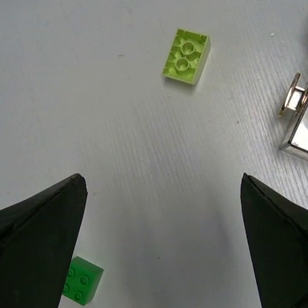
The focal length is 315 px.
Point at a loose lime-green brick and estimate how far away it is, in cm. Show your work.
Location: (186, 55)
Edge pixels: (179, 81), (195, 32)
Apparent size = sqrt((195 - 179)**2 + (81 - 32)**2) = 52 px
Physical size ~ 4.9 cm
Distance from the camera = focal length * physical size / apparent size = 315 * 4.9 / 52 = 29.7 cm
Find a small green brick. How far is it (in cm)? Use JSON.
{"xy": [82, 280], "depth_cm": 29.7}
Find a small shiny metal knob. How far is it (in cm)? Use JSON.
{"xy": [294, 98], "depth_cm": 25.4}
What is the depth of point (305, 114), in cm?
28.5
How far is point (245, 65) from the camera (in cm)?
30.0
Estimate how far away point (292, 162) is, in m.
0.285
